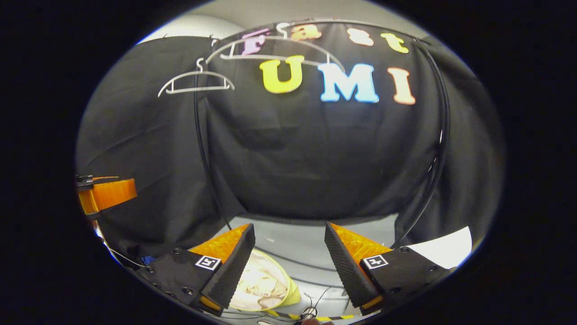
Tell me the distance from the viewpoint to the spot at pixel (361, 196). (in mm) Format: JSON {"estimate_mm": 1010}
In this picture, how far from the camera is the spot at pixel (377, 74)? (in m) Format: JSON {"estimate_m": 0.593}
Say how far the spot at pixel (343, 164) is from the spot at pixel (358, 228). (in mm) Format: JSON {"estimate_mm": 651}
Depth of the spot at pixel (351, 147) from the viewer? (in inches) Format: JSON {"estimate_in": 33.8}
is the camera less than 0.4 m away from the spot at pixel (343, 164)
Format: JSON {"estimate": false}
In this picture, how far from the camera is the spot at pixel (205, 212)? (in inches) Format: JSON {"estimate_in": 40.5}
